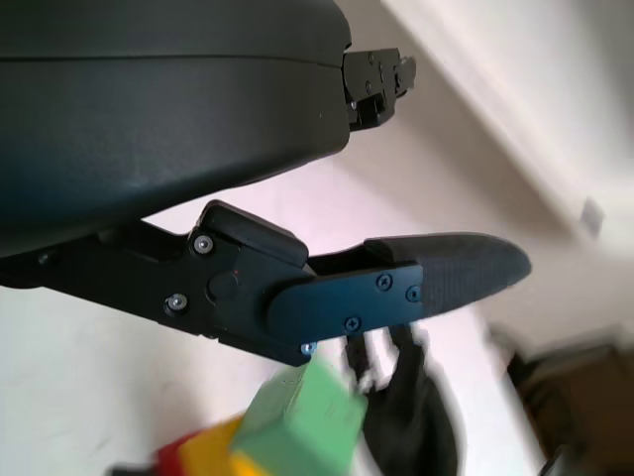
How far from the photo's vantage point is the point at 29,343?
0.251m

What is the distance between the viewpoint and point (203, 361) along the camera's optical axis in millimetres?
327

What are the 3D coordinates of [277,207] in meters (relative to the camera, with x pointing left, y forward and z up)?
(0.046, 0.469, 0.032)

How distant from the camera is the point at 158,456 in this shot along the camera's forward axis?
0.268 meters

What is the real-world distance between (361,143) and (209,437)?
454 millimetres

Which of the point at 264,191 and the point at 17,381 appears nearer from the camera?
the point at 17,381

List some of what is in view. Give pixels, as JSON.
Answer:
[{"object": "green block", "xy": [298, 424]}]

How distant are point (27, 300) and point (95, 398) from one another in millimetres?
80

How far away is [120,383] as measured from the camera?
0.908ft

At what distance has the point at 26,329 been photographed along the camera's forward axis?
0.253 m

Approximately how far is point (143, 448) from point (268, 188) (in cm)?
29.6

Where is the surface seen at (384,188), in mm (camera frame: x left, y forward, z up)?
(-117, 665, 78)

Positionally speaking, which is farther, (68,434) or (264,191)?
(264,191)

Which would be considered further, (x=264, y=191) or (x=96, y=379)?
(x=264, y=191)

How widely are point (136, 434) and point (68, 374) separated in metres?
0.062

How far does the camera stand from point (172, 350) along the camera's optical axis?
0.314 meters

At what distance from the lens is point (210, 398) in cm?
31.7

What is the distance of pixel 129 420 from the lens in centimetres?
26.8
